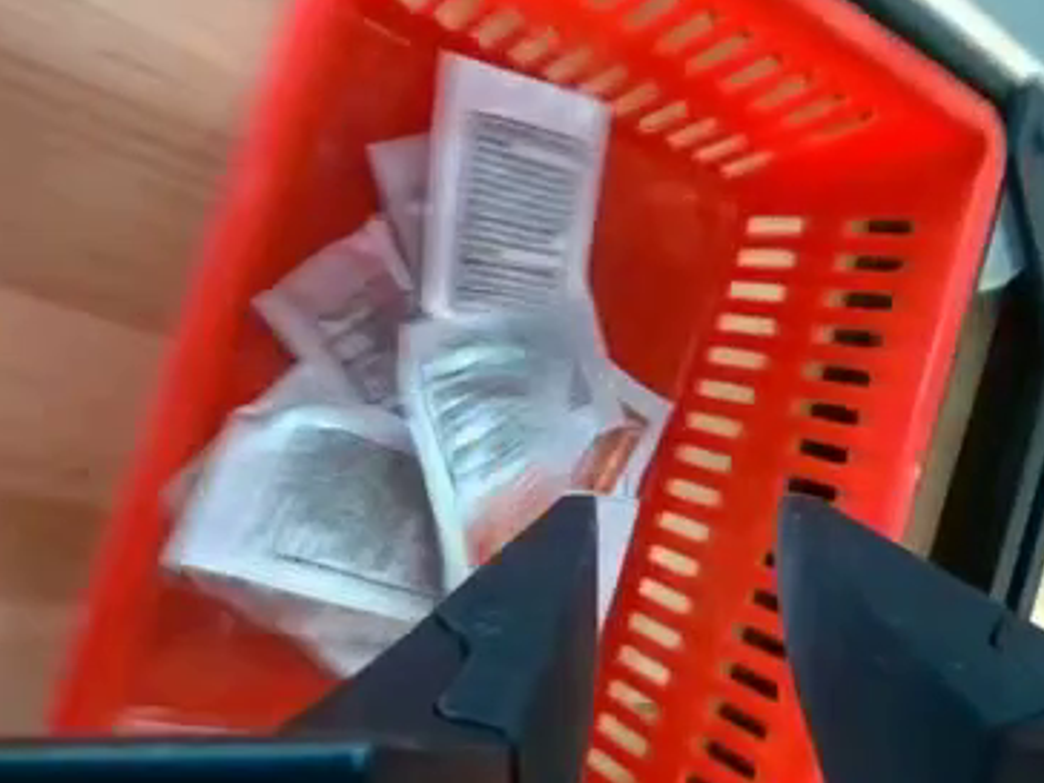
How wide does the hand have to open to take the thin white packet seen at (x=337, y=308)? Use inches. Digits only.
0.8
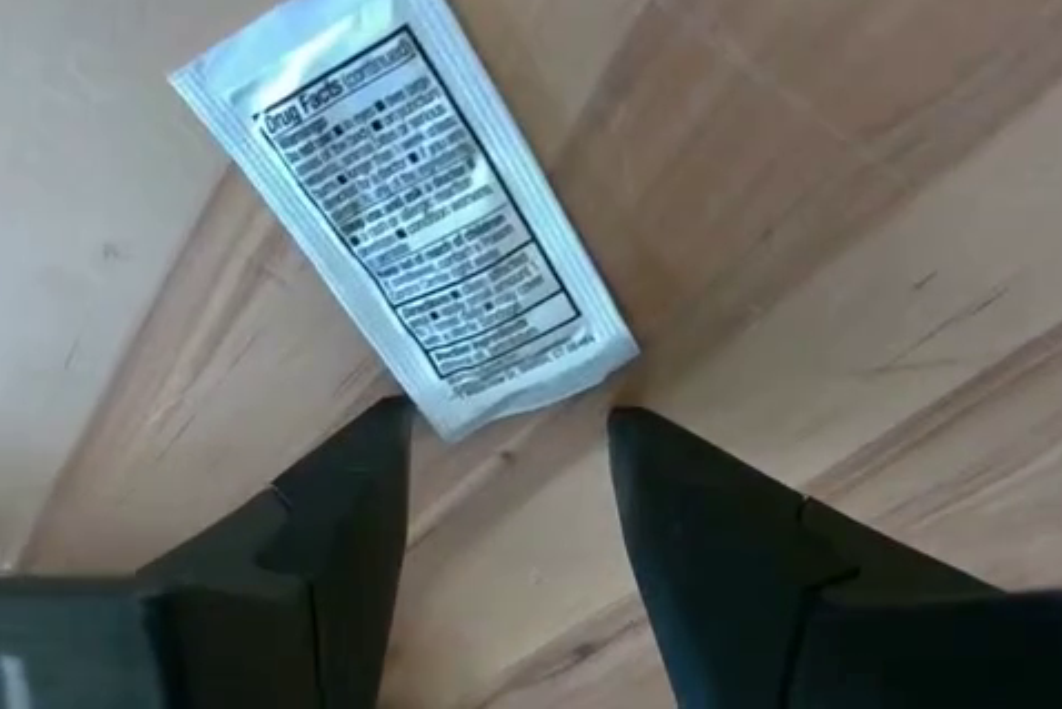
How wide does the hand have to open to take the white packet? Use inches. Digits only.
1.2
